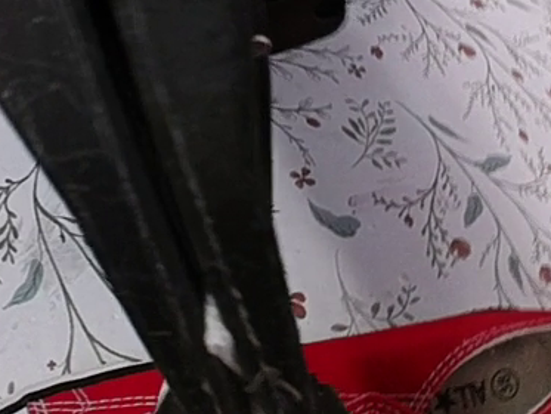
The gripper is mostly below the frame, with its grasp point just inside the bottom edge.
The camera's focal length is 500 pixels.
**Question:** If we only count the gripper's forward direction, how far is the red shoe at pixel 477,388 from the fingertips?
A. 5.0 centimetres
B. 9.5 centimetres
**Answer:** A.

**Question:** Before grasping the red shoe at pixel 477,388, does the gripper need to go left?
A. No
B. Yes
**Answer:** A.

